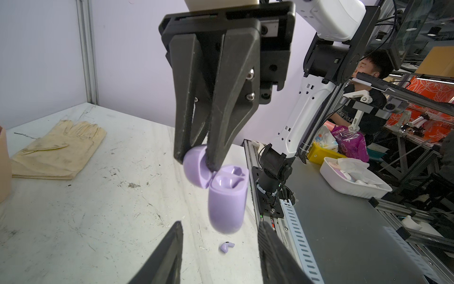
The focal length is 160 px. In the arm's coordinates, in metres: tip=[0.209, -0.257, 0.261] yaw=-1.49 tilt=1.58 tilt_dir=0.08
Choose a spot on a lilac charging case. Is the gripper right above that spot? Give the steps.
Lilac charging case: pixel (226, 182)
Spot straight below the gripper: (221, 232)
Offset right in the picture ≈ -0.003 m
Offset up in the picture ≈ 0.013 m
Picture right, in the arm's axes = (cos(yaw), sin(yaw)) = (cos(-1.49), sin(-1.49)) = (0.081, -0.997)
Picture up, in the arm's axes = (-sin(yaw), cos(yaw)) = (0.997, 0.081)
Move = offset right × picture right + offset up × picture up = -0.003 × (0.081, -0.997) + 0.013 × (0.997, 0.081) = (0.013, 0.004) m
Goal = tip + move = (0.209, -0.257) + (0.013, 0.004) = (0.222, -0.253) m
Distance to move = √(0.013² + 0.004²) = 0.014 m
Lined up (within 0.02 m)? 0.014 < 0.02, so yes
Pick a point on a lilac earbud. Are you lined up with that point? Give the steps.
Lilac earbud: pixel (224, 246)
Spot straight below the gripper: (221, 232)
Offset right in the picture ≈ 0.069 m
Offset up in the picture ≈ 0.144 m, ignoring height (the point only appears below the landing spot because of the viewpoint)
Picture right, in the arm's axes = (cos(yaw), sin(yaw)) = (cos(-1.49), sin(-1.49)) = (0.081, -0.997)
Picture up, in the arm's axes = (-sin(yaw), cos(yaw)) = (0.997, 0.081)
Move = offset right × picture right + offset up × picture up = 0.069 × (0.081, -0.997) + 0.144 × (0.997, 0.081) = (0.149, -0.057) m
Goal = tip + move = (0.209, -0.257) + (0.149, -0.057) = (0.358, -0.314) m
Distance to move = √(0.149² + (-0.057)²) = 0.160 m
Lined up (within 0.02 m)? 0.160 ≥ 0.02, so no
